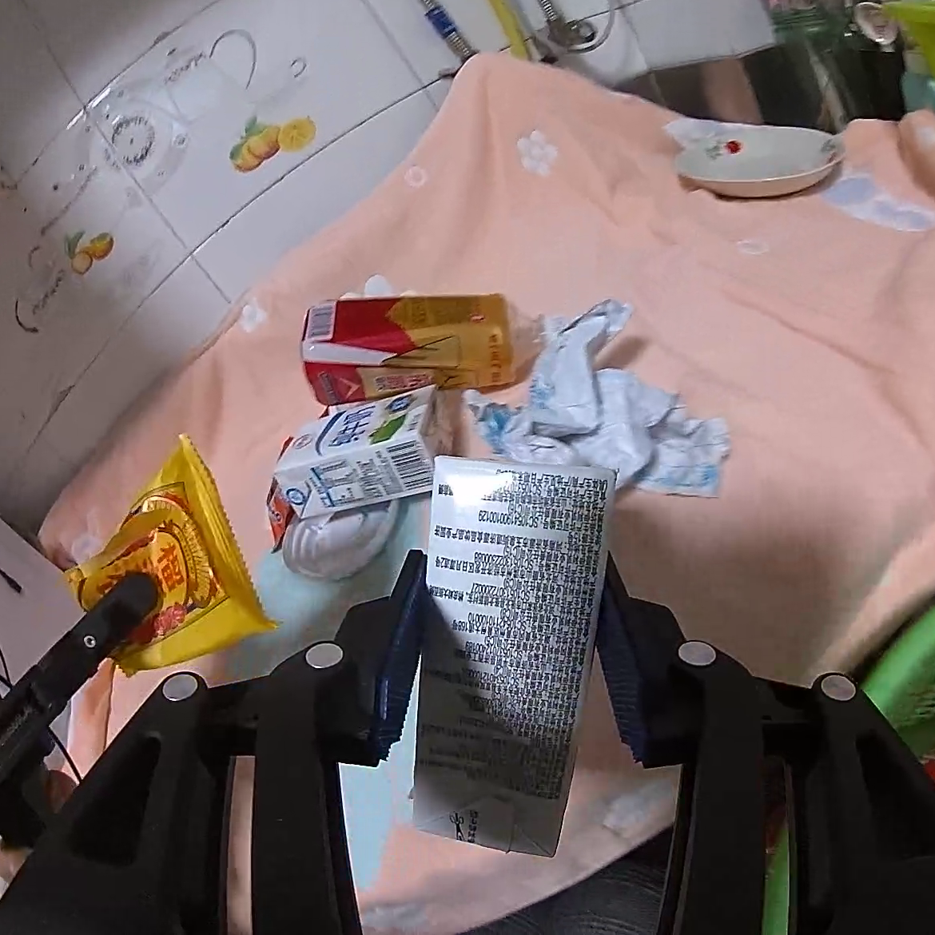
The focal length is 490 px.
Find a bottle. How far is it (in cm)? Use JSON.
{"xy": [411, 348], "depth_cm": 30.5}
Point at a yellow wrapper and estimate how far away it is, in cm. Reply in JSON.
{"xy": [174, 560], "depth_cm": 15.7}
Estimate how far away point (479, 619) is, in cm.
10.2
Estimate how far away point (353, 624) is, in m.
0.089
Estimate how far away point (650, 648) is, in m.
0.082
